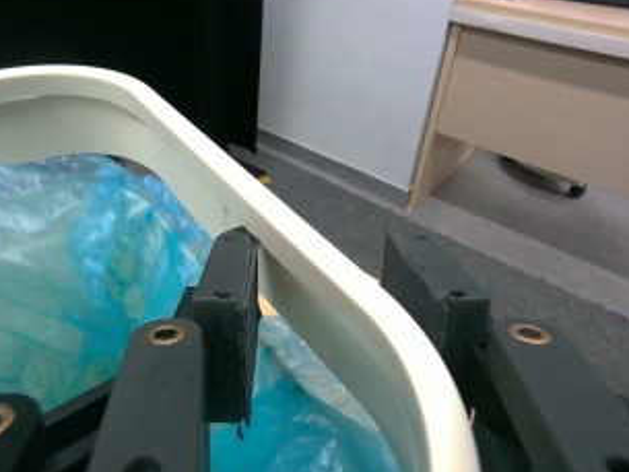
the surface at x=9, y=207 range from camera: 0.13 meters
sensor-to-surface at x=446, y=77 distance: 1.43 meters
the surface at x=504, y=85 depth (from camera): 1.35 meters
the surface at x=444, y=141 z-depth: 1.68 meters
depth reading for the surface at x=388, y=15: 1.42 meters
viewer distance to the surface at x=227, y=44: 1.53 meters
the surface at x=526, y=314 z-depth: 1.37 meters
